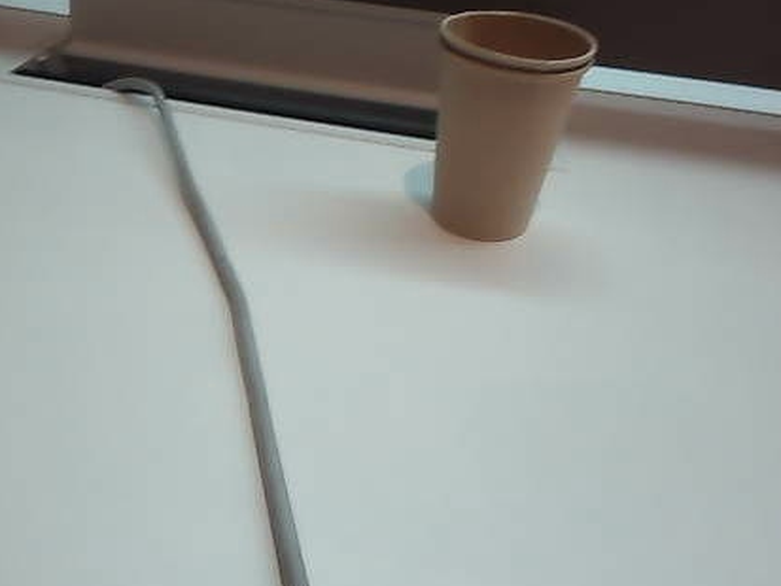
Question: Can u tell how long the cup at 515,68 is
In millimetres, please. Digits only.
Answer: 116

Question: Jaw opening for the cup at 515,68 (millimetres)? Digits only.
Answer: 60

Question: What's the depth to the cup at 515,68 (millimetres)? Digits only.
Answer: 388

